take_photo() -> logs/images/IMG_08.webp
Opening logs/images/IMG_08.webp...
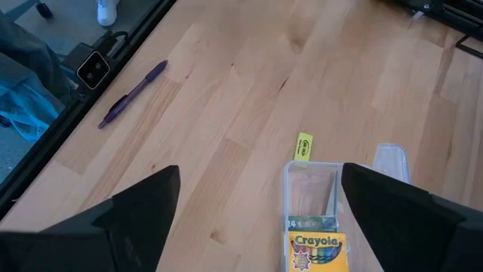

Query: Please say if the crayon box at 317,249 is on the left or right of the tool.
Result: right
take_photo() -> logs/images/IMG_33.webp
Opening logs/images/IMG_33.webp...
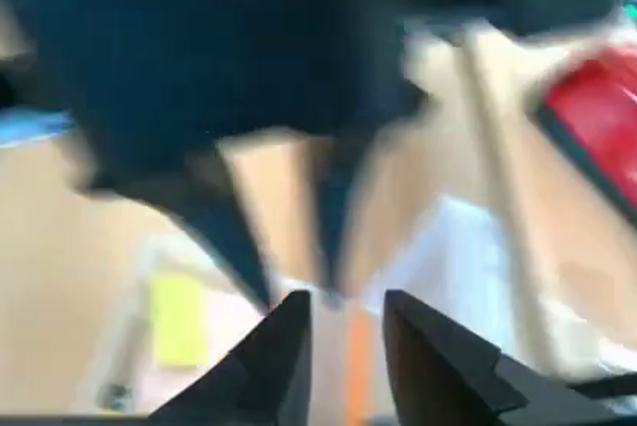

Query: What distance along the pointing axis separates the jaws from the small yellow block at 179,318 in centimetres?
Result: roughly 14 centimetres
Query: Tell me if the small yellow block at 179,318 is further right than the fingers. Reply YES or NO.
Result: NO
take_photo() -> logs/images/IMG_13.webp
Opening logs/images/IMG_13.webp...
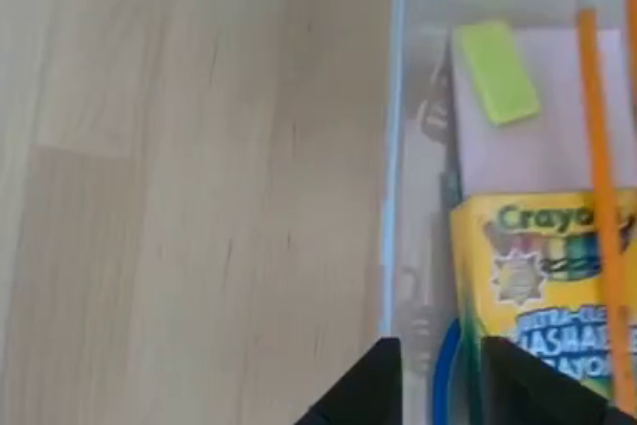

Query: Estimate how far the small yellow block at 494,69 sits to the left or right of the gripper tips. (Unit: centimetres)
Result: right by 3 centimetres
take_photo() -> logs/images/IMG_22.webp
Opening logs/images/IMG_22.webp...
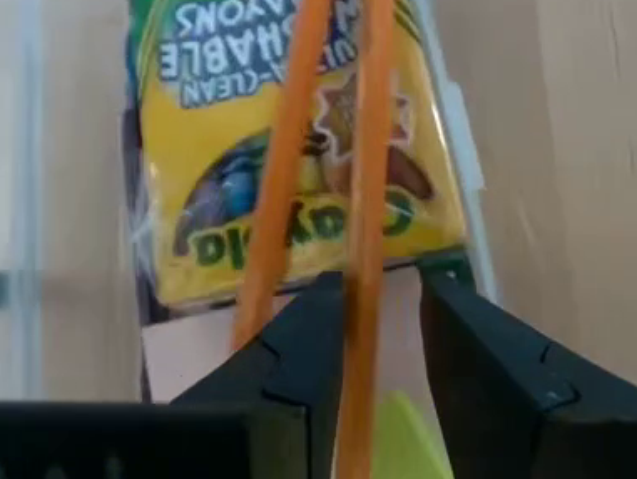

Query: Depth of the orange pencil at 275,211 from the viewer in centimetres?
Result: roughly 12 centimetres
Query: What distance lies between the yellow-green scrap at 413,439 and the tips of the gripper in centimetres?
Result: roughly 3 centimetres
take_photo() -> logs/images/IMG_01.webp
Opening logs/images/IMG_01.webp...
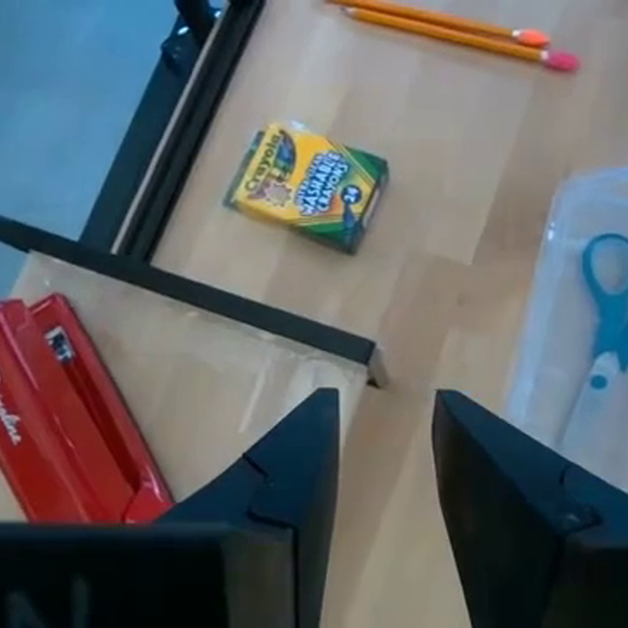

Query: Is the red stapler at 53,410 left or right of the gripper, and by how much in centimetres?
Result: left by 13 centimetres
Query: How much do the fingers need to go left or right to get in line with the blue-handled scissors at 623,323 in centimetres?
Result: right by 19 centimetres
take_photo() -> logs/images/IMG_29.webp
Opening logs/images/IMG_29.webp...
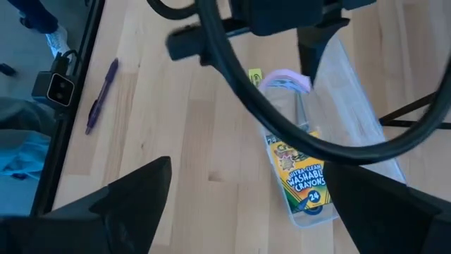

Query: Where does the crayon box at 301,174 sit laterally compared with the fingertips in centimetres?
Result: right by 10 centimetres
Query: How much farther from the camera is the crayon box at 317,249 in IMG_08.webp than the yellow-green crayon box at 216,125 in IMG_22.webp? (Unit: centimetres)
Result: 16 centimetres
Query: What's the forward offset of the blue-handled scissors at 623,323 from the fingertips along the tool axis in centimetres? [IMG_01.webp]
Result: roughly 28 centimetres
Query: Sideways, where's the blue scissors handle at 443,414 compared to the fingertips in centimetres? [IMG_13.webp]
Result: right by 1 centimetre
